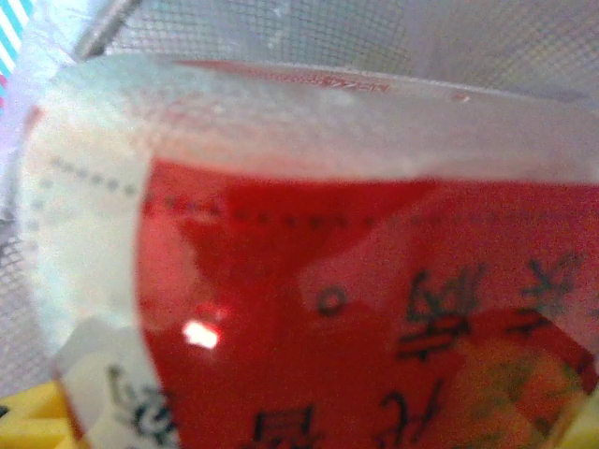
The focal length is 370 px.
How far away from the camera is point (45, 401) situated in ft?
0.218

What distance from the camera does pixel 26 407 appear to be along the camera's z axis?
64mm

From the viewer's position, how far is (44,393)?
6.9cm
